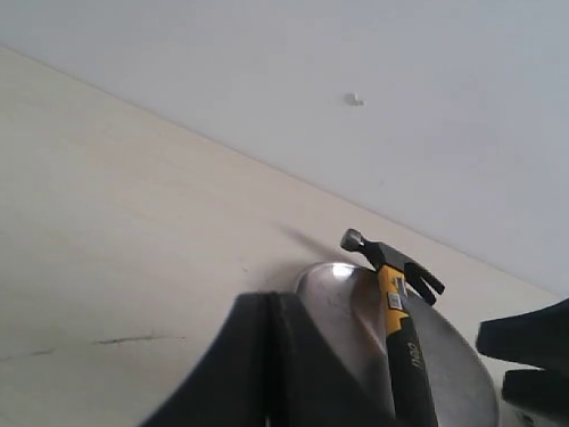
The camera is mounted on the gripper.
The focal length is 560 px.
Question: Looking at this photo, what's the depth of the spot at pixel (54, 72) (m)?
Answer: That's 0.620 metres.

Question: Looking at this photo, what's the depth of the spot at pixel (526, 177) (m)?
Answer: Somewhere near 0.685 metres.

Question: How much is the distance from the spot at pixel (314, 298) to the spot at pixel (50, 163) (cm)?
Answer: About 25.9 centimetres apart.

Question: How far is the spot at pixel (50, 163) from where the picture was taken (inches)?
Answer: Maybe 19.0 inches.

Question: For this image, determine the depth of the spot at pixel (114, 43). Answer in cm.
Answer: The depth is 60.9 centimetres.

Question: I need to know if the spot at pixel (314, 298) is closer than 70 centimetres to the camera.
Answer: Yes.

